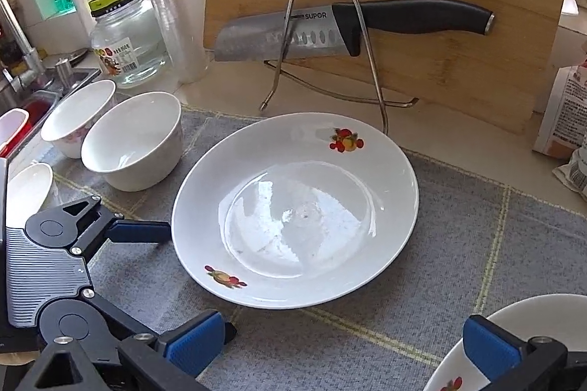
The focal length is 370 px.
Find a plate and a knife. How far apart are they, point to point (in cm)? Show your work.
Plate: pixel (298, 208), depth ≈ 28.4 cm
Knife: pixel (320, 31), depth ≈ 28.8 cm
Gap in the image plane ≈ 15.7 cm
Depth gap = 28.8 - 28.4 = 0.4 cm
Straight-line distance = √(gap in the image plane² + depth gap²) = √(15.7² + 0.4²) = 15.7 cm
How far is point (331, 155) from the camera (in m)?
0.310
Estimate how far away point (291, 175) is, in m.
0.305
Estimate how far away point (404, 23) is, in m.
0.243
